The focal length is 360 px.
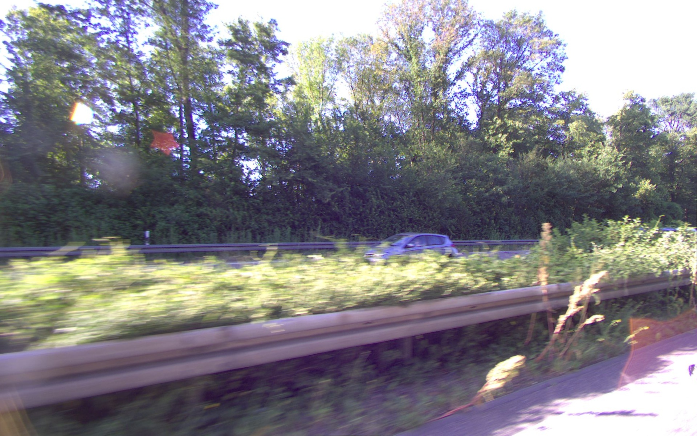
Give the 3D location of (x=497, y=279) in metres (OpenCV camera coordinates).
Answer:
(1.74, 0.67, 4.23)

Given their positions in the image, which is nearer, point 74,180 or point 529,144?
point 74,180

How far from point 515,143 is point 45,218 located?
4442cm

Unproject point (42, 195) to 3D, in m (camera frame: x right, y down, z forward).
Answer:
(-12.32, -0.96, 14.26)

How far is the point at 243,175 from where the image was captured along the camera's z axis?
66.2 ft

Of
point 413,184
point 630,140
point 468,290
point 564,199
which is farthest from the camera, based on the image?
point 630,140

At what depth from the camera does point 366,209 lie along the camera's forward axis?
2305cm

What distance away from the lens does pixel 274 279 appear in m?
3.18

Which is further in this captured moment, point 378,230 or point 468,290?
point 378,230

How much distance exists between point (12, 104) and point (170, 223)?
7899 millimetres

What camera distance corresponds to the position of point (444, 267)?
14.0 feet

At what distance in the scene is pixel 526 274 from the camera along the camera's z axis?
4.52m

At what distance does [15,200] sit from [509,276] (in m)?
18.4

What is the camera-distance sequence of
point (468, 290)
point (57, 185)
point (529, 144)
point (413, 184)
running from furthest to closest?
point (529, 144)
point (413, 184)
point (57, 185)
point (468, 290)

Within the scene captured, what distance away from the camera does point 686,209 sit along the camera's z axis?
56476mm

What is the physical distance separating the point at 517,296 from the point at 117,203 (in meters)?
17.4

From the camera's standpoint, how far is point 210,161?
18896 millimetres

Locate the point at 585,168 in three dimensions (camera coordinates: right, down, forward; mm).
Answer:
(24892, -5382, 38015)

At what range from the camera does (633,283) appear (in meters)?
5.63

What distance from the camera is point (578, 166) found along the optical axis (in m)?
37.0

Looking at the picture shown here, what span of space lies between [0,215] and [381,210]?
18688 millimetres

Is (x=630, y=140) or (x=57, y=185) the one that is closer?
(x=57, y=185)

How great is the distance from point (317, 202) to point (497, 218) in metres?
16.2
